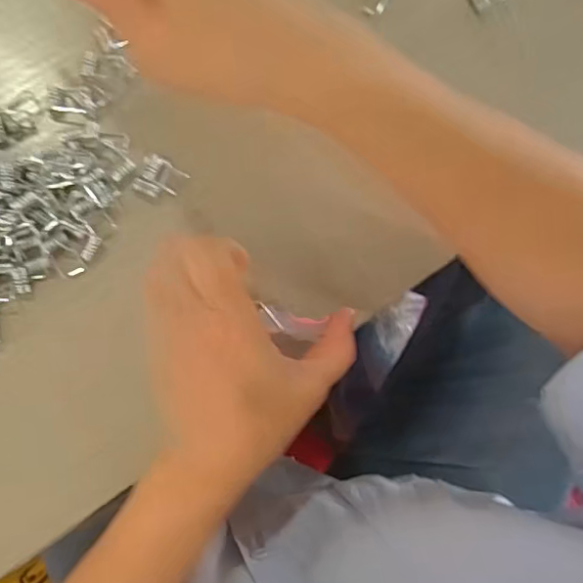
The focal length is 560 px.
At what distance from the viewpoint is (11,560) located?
0.266 meters

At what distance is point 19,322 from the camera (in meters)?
0.283

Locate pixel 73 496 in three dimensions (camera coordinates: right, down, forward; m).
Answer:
(-0.117, 0.110, 0.280)

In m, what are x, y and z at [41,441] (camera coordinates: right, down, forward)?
(-0.135, 0.081, 0.282)

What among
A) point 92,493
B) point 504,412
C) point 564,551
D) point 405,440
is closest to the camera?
point 564,551

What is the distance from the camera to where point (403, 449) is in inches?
17.67

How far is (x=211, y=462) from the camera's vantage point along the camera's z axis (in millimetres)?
244

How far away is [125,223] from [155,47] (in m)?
0.103

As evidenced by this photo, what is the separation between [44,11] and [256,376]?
0.234 m

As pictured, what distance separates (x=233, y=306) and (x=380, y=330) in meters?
0.464

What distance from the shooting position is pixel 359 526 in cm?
28.8

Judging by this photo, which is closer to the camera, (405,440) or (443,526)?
(443,526)

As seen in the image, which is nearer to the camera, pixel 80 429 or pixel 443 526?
pixel 443 526

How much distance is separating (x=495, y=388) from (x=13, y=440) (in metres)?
0.310

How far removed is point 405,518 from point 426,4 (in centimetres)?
29.7

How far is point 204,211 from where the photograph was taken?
31.5cm

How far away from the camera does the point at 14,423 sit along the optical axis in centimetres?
27.9

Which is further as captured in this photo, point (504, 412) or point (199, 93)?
point (504, 412)

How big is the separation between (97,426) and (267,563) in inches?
4.77

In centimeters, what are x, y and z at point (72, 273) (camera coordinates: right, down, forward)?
(-11.8, -0.9, 29.2)

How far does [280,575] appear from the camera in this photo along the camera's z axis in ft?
0.931

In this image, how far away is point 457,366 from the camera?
0.423 metres

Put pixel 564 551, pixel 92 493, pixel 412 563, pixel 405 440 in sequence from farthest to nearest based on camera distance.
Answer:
pixel 405 440, pixel 92 493, pixel 412 563, pixel 564 551
